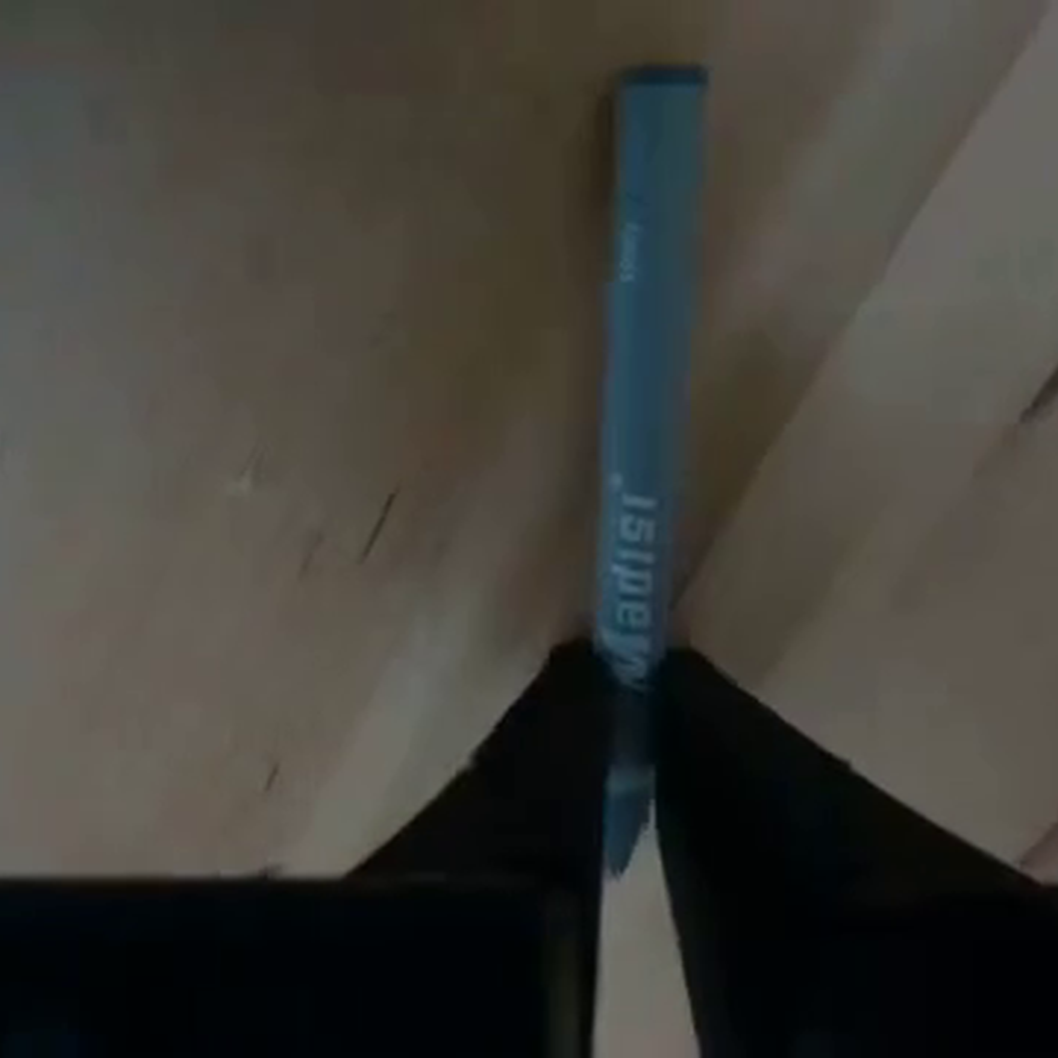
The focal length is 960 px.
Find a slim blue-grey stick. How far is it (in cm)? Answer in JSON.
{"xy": [636, 383], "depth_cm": 8.9}
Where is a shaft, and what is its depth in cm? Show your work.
Location: (630, 633)
Opposite edges: (622, 872), (662, 67)
Size in pixels = sqrt((662 - 622)**2 + (872 - 67)**2) = 806 px
Real size ~ 8.3 cm
Depth = focal length * real size / size in pixels = 960 * 8.3 / 806 = 9.9 cm
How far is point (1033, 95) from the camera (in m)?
0.082
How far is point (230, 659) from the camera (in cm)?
10.3
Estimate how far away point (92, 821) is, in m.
0.112
